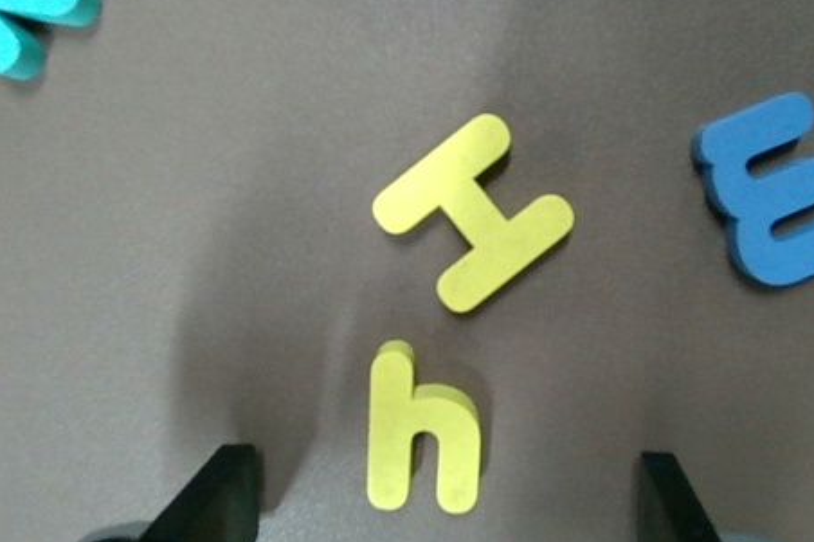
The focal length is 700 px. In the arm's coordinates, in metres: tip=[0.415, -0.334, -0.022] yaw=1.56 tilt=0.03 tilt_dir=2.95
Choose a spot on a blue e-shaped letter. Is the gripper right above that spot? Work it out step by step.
Blue e-shaped letter: pixel (777, 213)
Where the gripper would land: (447, 489)
Error right in the picture ≈ 0.070 m
Error up in the picture ≈ 0.065 m
Picture right, in the arm's axes = (cos(yaw), sin(yaw)) = (cos(1.56), sin(1.56)) = (0.011, 1.000)
Picture up, in the arm's axes = (-sin(yaw), cos(yaw)) = (-1.000, 0.011)
Move = error right × picture right + error up × picture up = 0.070 × (0.011, 1.000) + 0.065 × (-1.000, 0.011) = (-0.064, 0.071) m
Target = tip + move = (0.415, -0.334) + (-0.064, 0.071) = (0.351, -0.263) m
Length of the move = √((-0.064)² + 0.071²) = 0.096 m
Lined up (within 0.02 m)? 0.096 ≥ 0.02, so no
